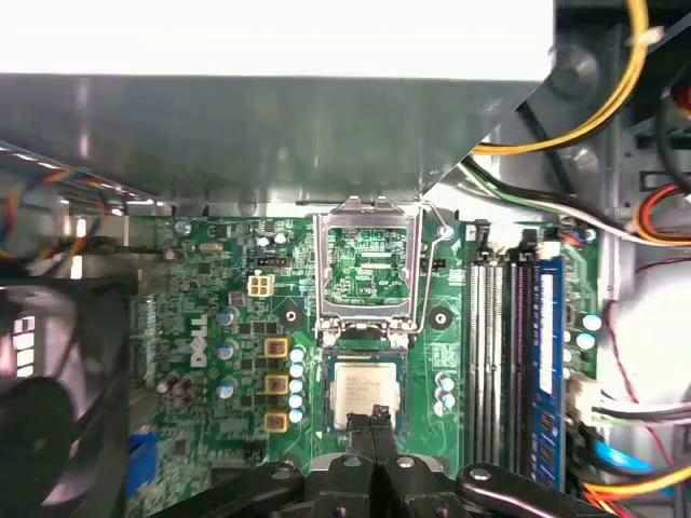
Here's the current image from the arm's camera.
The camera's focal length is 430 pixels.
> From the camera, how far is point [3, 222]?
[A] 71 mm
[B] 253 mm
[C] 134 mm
[C]
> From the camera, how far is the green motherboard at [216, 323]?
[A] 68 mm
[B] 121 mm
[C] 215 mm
[C]
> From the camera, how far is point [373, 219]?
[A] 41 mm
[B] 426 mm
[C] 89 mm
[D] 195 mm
[D]
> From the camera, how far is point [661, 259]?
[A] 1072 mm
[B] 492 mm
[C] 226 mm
[C]
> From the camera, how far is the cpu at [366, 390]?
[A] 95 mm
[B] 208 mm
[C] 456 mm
[B]
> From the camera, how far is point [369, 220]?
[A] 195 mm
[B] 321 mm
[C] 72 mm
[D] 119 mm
[A]
